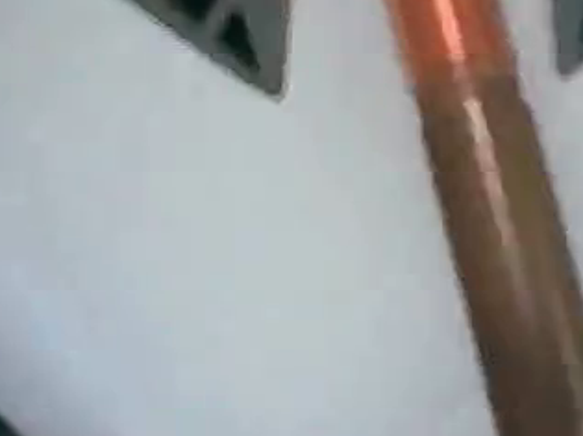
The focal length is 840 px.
> Tell me the distance from the camera to the point at (124, 50).
[A] 0.07m [B] 0.10m [C] 0.14m
C
> What's the camera's distance to the point at (235, 143)?
[A] 0.15m [B] 0.47m [C] 0.26m [D] 0.08m
A
> The point at (67, 137) closer than 0.3m to the lens?
[A] No [B] Yes
B
> what is distance between the point at (124, 50) and the point at (67, 137)
Roughly is fine.
0.02m
> is the point at (223, 96) closer than 0.3m to the camera
[A] No [B] Yes
B
> What's the z-distance of the point at (86, 37) from the camera?
[A] 0.14m [B] 0.07m [C] 0.03m
A
